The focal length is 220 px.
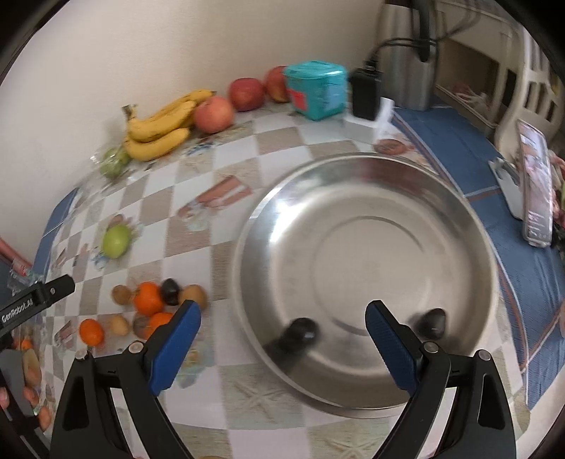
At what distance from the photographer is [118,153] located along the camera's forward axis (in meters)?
0.342

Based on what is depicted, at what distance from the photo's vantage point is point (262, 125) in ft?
1.046

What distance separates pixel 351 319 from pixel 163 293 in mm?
172

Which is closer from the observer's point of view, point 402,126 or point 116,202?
point 402,126

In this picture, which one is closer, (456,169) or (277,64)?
(456,169)

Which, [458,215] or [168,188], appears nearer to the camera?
[458,215]

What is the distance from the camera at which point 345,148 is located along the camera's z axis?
10.14 inches

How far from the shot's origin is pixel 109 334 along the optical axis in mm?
191

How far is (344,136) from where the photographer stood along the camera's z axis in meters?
0.271

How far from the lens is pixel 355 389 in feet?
0.396

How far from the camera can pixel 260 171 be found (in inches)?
10.27

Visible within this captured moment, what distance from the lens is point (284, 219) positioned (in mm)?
208

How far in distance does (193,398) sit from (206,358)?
1.75 inches

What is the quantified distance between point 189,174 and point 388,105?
326mm

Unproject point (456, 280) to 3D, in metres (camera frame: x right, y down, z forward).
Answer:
(0.160, 0.034, 0.148)

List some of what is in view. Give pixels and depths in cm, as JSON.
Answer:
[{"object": "steel basin", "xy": [367, 183], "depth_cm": 21.1}]

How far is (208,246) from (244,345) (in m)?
0.110

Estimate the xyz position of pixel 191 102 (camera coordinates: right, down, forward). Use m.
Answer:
(-0.168, -0.261, 0.316)
